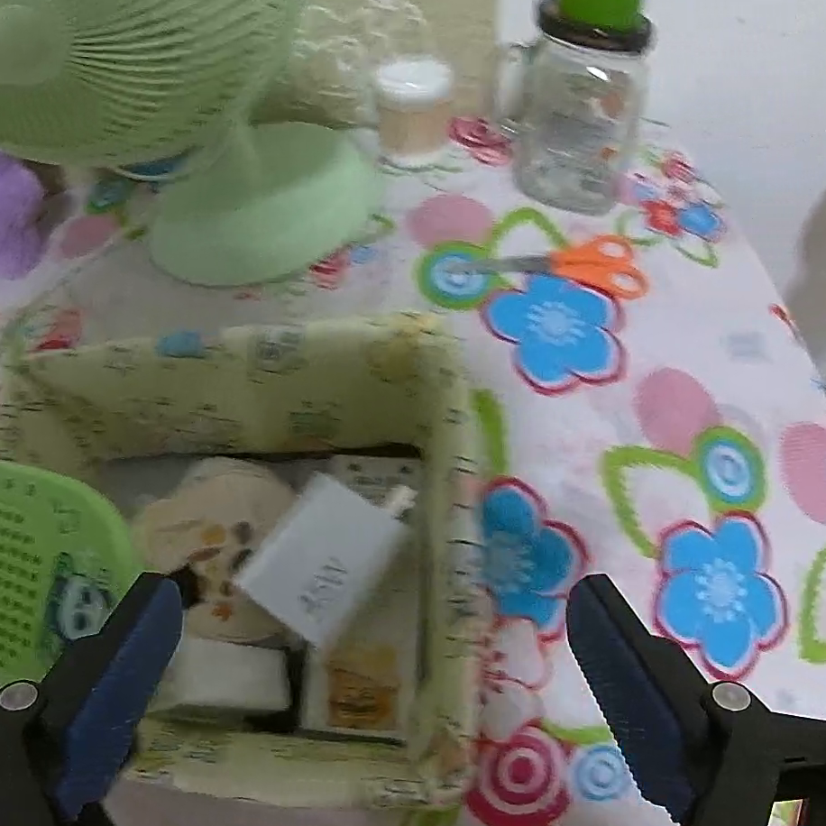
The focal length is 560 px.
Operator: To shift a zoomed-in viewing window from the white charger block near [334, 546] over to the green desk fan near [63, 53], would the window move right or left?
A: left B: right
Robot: A
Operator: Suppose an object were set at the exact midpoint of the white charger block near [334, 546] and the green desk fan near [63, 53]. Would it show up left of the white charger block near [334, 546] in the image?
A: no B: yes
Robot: B
